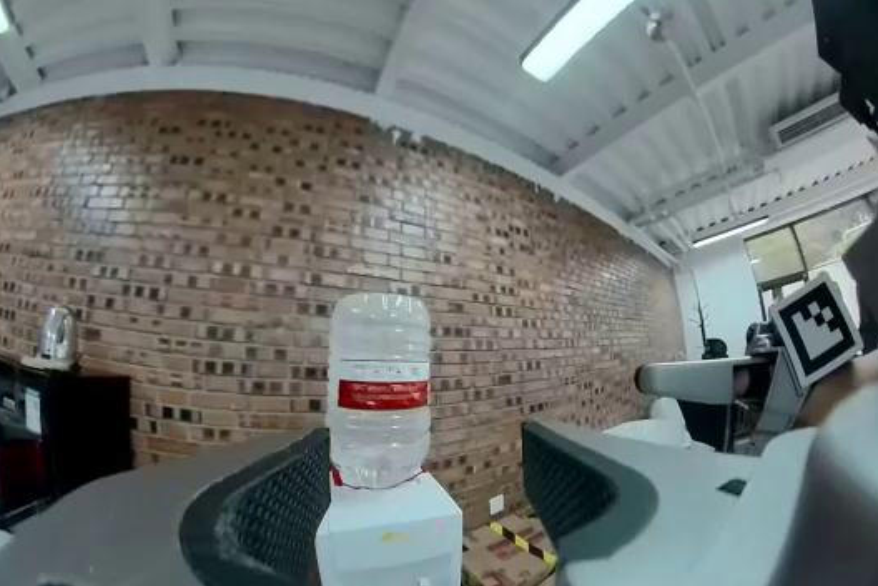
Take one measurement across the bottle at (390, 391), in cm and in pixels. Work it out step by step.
Real size: about 20.4 cm
Endpoints: (330, 391), (428, 391)
Size in the image = 428 - 330 = 98 px
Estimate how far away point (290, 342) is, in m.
0.839
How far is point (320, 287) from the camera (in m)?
0.927
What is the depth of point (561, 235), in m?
1.778
